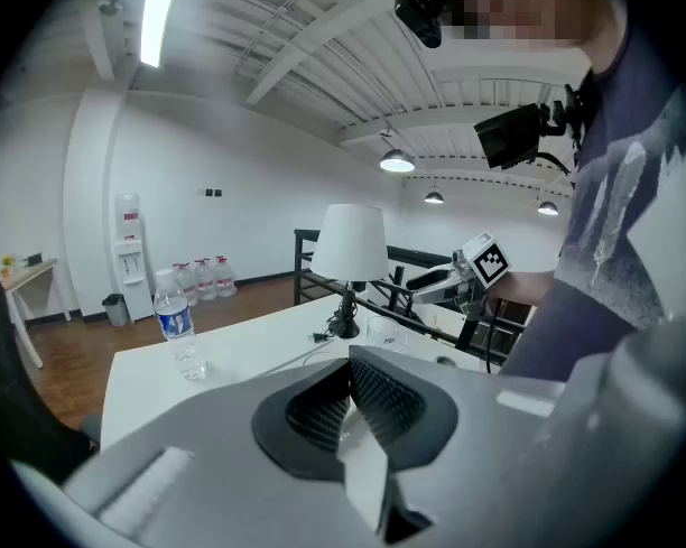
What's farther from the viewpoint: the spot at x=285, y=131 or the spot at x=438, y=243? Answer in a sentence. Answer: The spot at x=438, y=243, it's more distant.
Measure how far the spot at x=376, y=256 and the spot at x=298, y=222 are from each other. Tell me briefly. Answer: Around 264 centimetres, point to point.
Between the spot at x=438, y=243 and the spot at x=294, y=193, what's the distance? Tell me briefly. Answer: Close to 400 centimetres.
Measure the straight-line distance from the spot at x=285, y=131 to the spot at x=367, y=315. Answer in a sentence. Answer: They're about 290 centimetres apart.
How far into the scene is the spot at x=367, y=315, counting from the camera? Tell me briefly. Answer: 62 centimetres, roughly.
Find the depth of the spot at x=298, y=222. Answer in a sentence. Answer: It's 274 centimetres away.
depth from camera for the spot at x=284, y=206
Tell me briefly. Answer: Around 248 centimetres.
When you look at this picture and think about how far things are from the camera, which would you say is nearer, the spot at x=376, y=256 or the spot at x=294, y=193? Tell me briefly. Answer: Going with the spot at x=376, y=256.
